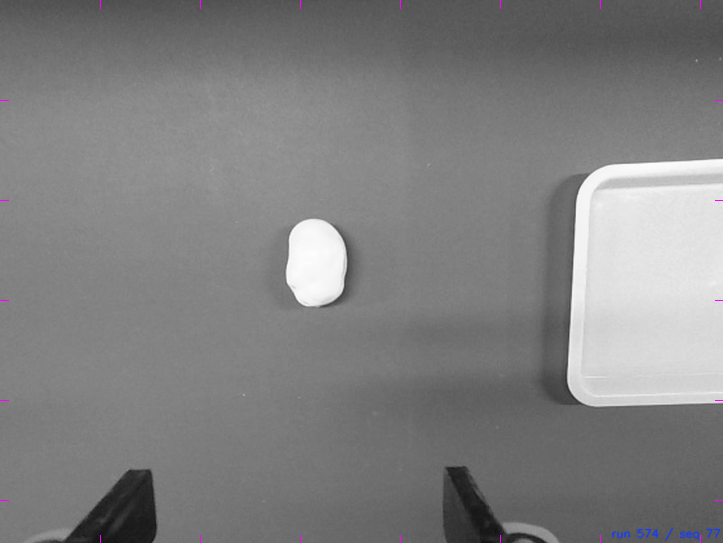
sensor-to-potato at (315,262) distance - 51.9 cm
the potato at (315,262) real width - 6.5 cm
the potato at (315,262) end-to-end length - 9.4 cm
